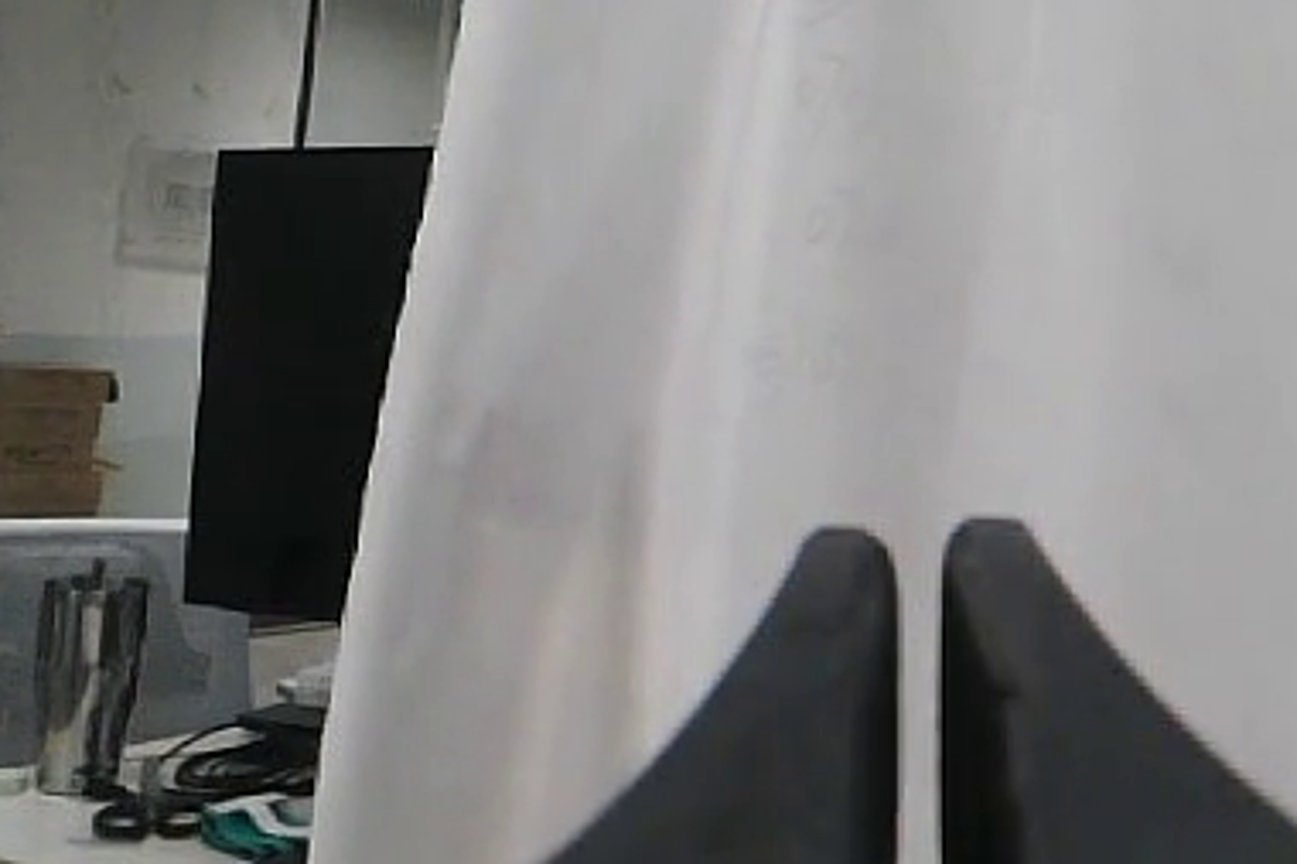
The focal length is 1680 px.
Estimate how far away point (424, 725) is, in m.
0.963
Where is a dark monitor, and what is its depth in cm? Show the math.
Position in the image: (308, 244)
Edges: (249, 611), (325, 153)
Size in the image = sqrt((325 - 249)**2 + (611 - 153)**2) = 464 px
Physical size ~ 37.3 cm
Depth = focal length * physical size / size in the image = 1680 * 37.3 / 464 = 135.1 cm
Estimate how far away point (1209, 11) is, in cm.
79.9
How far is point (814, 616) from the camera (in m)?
0.100
